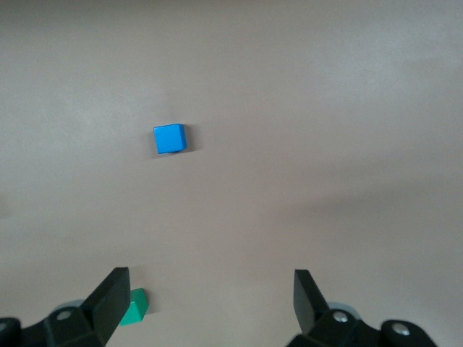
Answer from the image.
the blue block at 169,136 horizontal offset from tool tip = left 0.102 metres
the blue block at 169,136 height off gripper centerline, wrist view = up 0.088 metres
the blue block at 169,136 along-axis distance ahead of gripper = 0.361 metres
